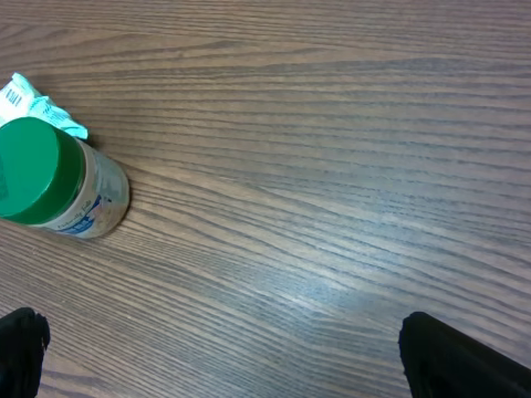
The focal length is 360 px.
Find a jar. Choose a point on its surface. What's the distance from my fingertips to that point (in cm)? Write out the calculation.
Where the fingertips would meet: at (229, 329), depth ≈ 9.5 cm
Jar: at (50, 186), depth ≈ 21.0 cm
Forward = object depth - fingertip depth = 21.0 - 9.5 = 11.5 cm
Right of the fingertips ≈ -10.6 cm
Down from the fingertips ≈ -4.1 cm
Total distance = √(forward² + right² + down²) = √(11.5² + (-10.6)² + (-4.1)²) = 16.2 cm
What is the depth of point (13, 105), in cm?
32.3
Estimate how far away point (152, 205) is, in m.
0.282
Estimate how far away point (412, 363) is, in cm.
9.0
